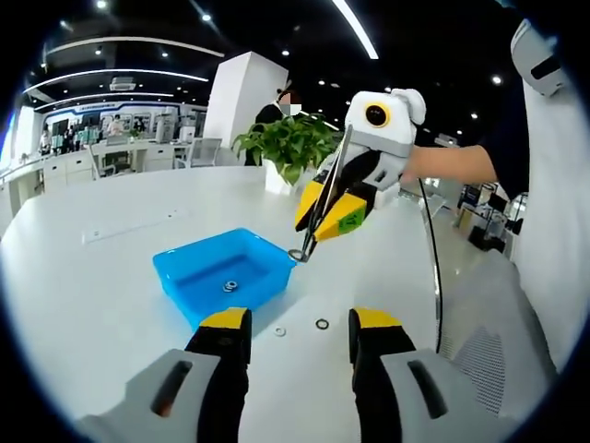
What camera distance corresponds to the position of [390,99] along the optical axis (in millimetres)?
147

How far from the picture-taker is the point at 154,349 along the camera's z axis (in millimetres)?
128

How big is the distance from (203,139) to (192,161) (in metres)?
0.318

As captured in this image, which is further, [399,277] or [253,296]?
[399,277]

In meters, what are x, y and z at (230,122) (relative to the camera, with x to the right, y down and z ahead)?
(-1.117, -1.619, 2.728)

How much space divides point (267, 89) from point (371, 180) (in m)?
3.650

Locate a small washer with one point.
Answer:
[298, 255]

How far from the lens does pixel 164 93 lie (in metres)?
3.531

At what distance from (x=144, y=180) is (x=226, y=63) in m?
3.503

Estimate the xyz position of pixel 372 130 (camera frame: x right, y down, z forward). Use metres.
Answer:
(0.077, -0.095, 0.176)

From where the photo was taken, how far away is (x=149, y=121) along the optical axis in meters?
3.709

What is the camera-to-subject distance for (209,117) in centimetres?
299.1

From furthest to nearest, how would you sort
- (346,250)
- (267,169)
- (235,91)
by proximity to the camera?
(235,91) → (267,169) → (346,250)

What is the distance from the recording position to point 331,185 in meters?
0.164

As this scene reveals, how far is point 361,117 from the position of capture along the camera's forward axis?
17.2cm

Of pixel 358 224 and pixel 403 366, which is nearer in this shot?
pixel 403 366

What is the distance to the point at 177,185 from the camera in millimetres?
626

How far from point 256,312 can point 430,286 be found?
1.199ft
